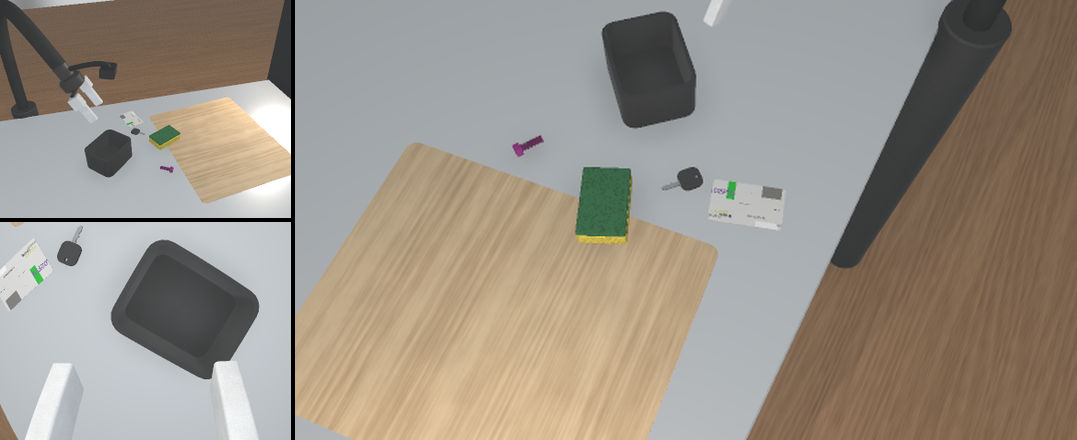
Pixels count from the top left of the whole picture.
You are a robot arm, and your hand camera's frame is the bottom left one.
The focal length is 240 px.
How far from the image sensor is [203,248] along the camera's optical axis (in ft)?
0.840

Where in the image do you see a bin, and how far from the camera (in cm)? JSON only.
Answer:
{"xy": [184, 308], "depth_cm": 26.7}

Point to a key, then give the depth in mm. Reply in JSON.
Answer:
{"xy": [70, 250], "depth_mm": 262}

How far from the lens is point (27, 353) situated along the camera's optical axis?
0.292 m

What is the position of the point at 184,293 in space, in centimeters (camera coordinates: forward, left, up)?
(26.4, -4.4, 4.2)

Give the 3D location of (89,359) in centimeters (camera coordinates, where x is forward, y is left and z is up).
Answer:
(28.7, 6.8, -3.5)

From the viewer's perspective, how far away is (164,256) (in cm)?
25.8

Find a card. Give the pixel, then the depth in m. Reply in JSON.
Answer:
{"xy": [21, 274], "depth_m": 0.273}

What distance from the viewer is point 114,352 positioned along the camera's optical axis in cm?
28.3

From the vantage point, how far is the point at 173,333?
0.893ft

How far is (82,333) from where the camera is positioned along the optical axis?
282 mm

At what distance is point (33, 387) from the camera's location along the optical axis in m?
0.300

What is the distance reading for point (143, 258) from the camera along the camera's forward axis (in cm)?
20.3
